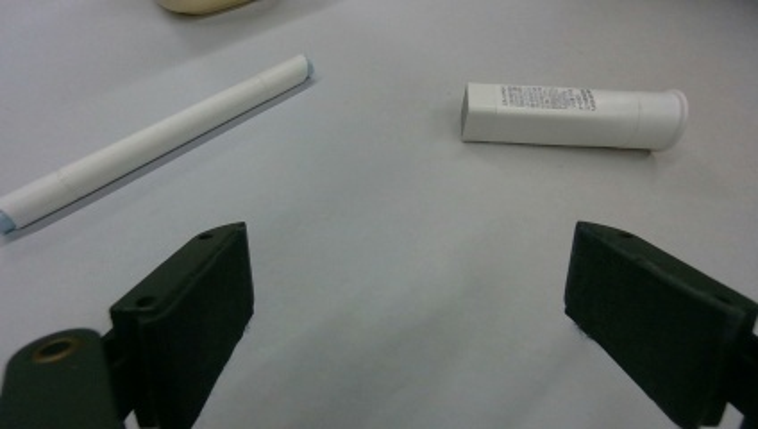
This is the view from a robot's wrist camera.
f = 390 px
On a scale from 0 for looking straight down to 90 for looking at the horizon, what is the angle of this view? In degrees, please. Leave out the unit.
35
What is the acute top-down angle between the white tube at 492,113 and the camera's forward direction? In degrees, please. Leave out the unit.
85
